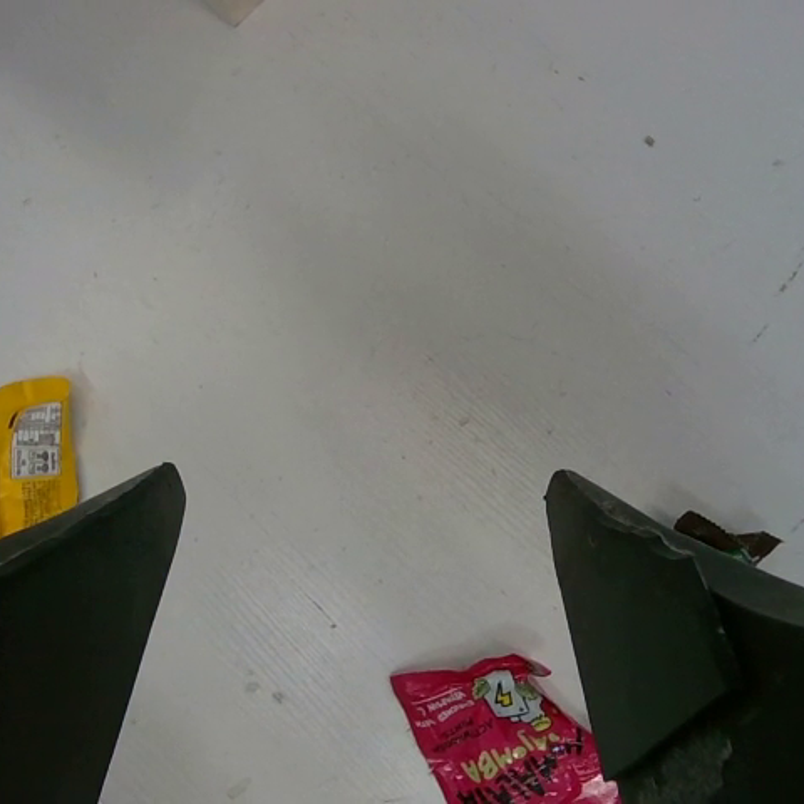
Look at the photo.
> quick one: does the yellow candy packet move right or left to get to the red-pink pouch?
Right.
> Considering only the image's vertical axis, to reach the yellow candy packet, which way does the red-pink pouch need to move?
Up.
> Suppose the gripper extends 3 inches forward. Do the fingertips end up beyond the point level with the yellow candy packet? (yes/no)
No.
